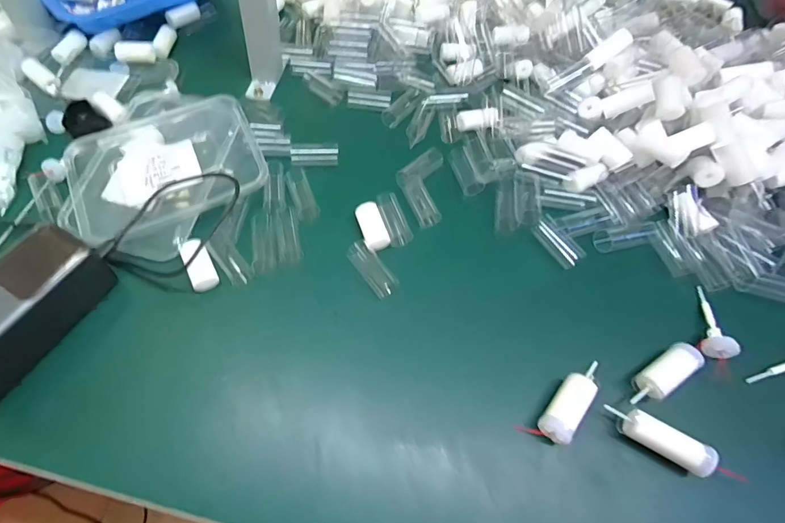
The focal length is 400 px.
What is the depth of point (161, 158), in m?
0.363
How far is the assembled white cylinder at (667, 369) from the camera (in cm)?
29.9
